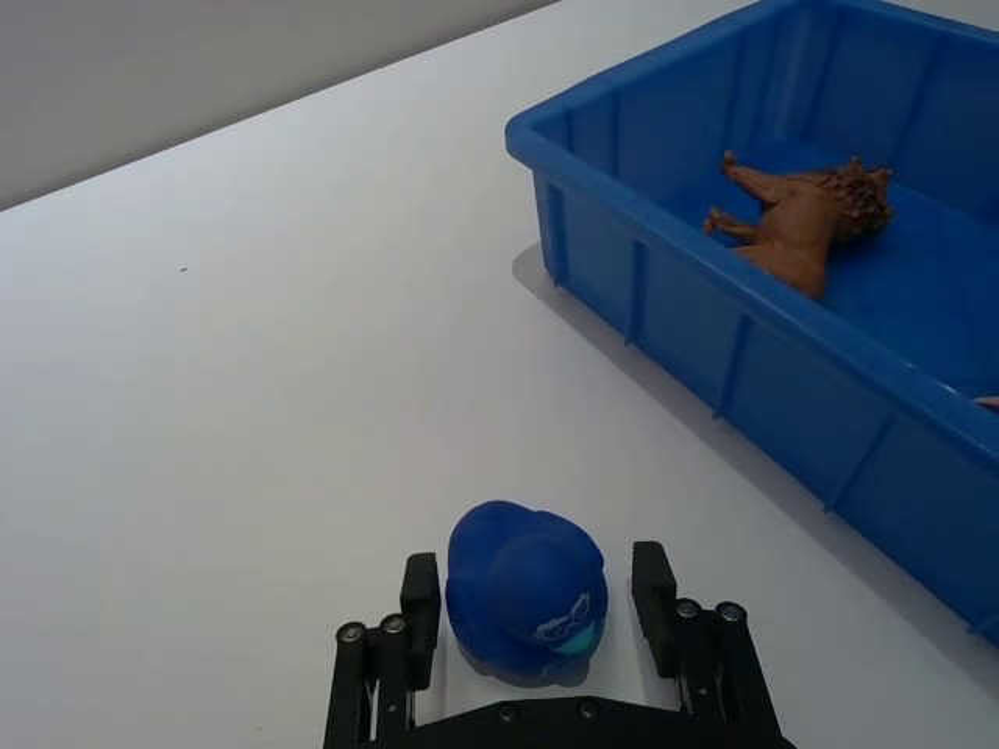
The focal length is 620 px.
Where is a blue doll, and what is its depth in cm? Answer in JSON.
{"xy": [523, 585], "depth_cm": 15.0}
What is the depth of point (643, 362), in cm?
24.4
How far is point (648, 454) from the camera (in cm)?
21.9
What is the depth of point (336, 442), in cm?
24.1
